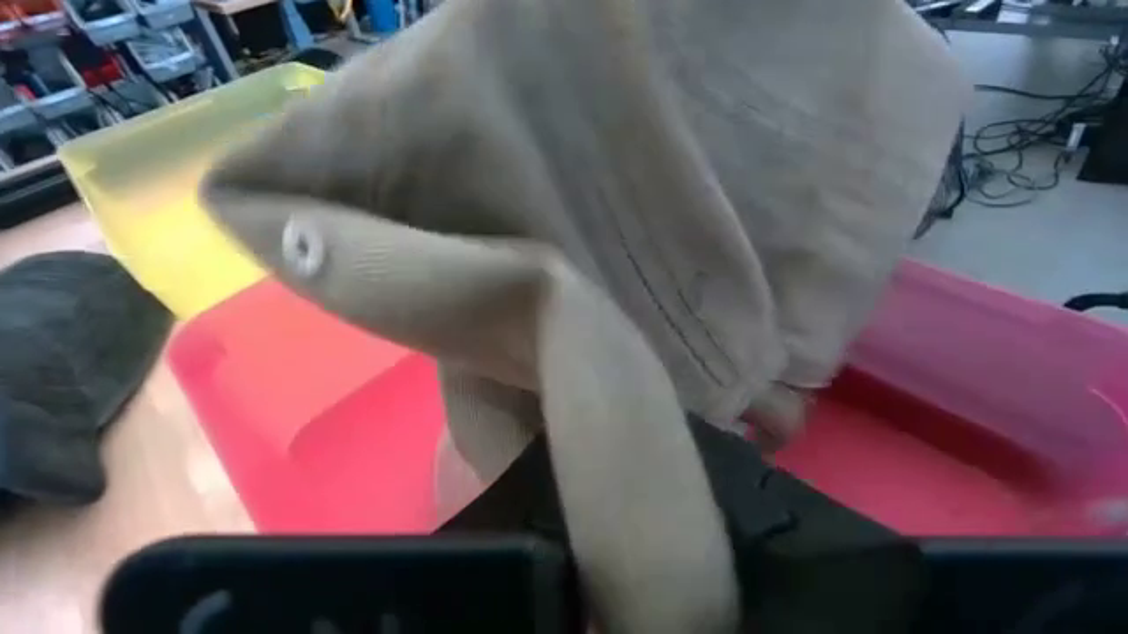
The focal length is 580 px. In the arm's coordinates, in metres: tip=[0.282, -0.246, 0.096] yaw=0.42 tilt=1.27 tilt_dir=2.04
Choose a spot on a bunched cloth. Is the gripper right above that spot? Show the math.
Bunched cloth: pixel (615, 439)
Going straight down, the gripper lands: below the image
Gap right in the image ≈ 0.000 m
Gap up in the image ≈ -0.031 m, after correcting for the viewing angle (in raw pixels, the point is above the landing spot)
Image right, in the arm's axes = (cos(yaw), sin(yaw)) = (cos(0.42), sin(0.42)) = (0.913, 0.408)
Image up, in the arm's axes = (-sin(yaw), cos(yaw)) = (-0.408, 0.913)
Move = gap right × image right + gap up × image up = 0.000 × (0.913, 0.408) + (-0.031) × (-0.408, 0.913) = (0.013, -0.028) m
Target = tip + move = (0.282, -0.246) + (0.013, -0.028) = (0.295, -0.274) m
Distance to move = √(0.013² + (-0.028)²) = 0.031 m
Lined up (within 0.02 m)? 0.031 ≥ 0.02, so no
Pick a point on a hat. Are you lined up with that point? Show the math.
Hat: pixel (670, 229)
Going straight down, the gripper lands: below the image
Gap right in the image ≈ 0.015 m
Gap up in the image ≈ 0.035 m
Image right, in the arm's axes = (cos(yaw), sin(yaw)) = (cos(0.42), sin(0.42)) = (0.913, 0.408)
Image up, in the arm's axes = (-sin(yaw), cos(yaw)) = (-0.408, 0.913)
Move = gap right × image right + gap up × image up = 0.015 × (0.913, 0.408) + 0.035 × (-0.408, 0.913) = (-0.001, 0.038) m
Target = tip + move = (0.282, -0.246) + (-0.001, 0.038) = (0.281, -0.208) m
Distance to move = √((-0.001)² + 0.038²) = 0.038 m
Lined up (within 0.02 m)? 0.038 ≥ 0.02, so no
